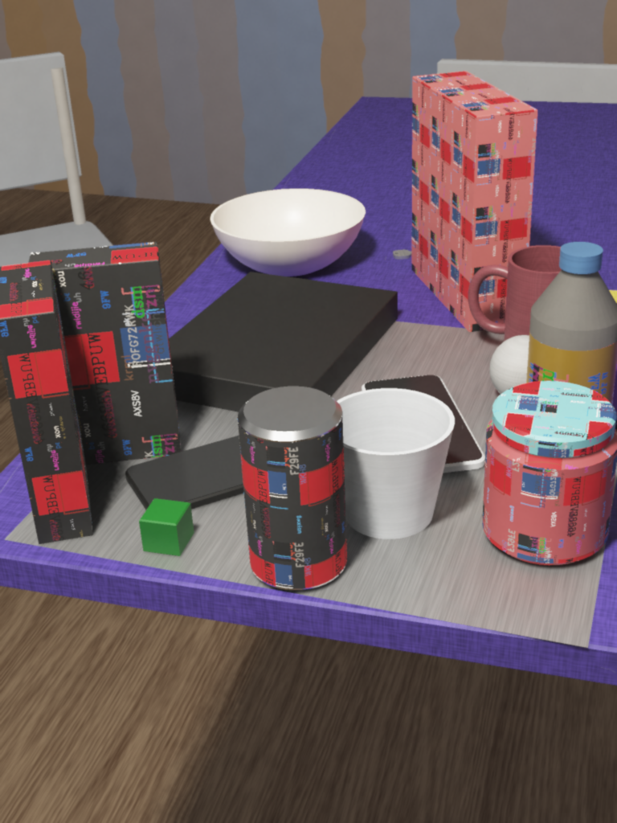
What's farther from the viewpoint: the bowl at (288,224) or the cup at (398,478)?

the bowl

At what distance from the camera does the box at (469,187) appear?

98 cm

is the can at (294,486) nearer to camera compared to the surface at (426,230)
Yes or no?

yes

Is the surface at (414,428) more than 50 cm from where the picture was taken? Yes or no?

yes

Not the pixel distance, the real one: how far is the cup at (398,478) from the box at (469,187)?

37 cm

Relative to the surface at (487,478), how far back does the surface at (293,333) sit?

26 cm

